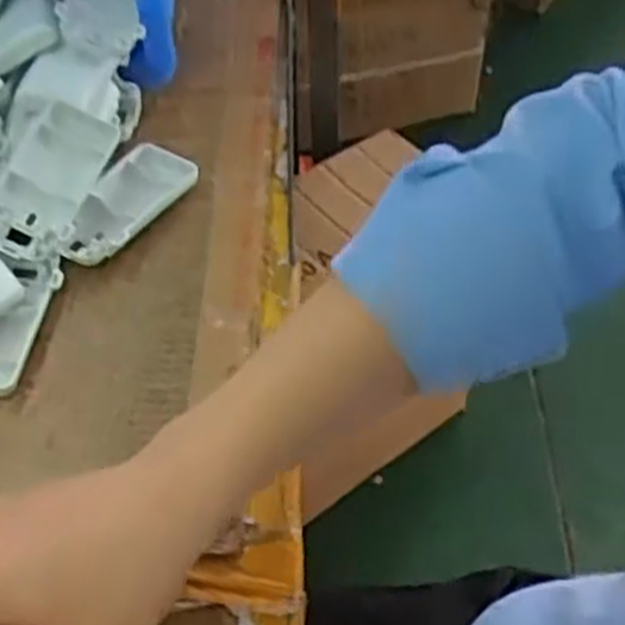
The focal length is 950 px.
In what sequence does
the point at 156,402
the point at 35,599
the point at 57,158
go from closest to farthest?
the point at 35,599
the point at 156,402
the point at 57,158

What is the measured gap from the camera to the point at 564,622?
1.641 feet

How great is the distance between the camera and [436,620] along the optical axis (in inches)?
20.69

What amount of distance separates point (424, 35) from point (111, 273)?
1043mm

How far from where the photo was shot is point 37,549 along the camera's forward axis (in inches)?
13.44

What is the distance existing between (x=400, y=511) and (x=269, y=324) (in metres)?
0.758

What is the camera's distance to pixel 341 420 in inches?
14.63

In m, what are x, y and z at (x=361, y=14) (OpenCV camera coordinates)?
(0.066, -0.410, 1.351)

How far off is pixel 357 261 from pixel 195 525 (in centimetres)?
13.0

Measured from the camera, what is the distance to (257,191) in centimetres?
55.7

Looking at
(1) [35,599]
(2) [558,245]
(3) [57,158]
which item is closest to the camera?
(1) [35,599]

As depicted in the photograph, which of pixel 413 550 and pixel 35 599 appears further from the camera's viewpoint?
pixel 413 550

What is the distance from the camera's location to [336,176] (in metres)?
1.160

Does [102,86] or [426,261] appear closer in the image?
[426,261]

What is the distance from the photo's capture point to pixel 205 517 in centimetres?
35.8

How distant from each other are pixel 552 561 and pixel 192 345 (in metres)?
0.877

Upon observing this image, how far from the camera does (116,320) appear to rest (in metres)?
0.501

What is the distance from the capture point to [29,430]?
0.463 m

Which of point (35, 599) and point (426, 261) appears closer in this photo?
point (35, 599)

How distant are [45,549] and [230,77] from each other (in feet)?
1.196

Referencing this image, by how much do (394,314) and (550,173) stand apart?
0.086 meters

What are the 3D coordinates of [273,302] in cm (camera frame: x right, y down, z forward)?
(-2.1, -0.5, 51.1)

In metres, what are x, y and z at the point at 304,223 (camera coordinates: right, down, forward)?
(-0.010, -0.101, 1.098)
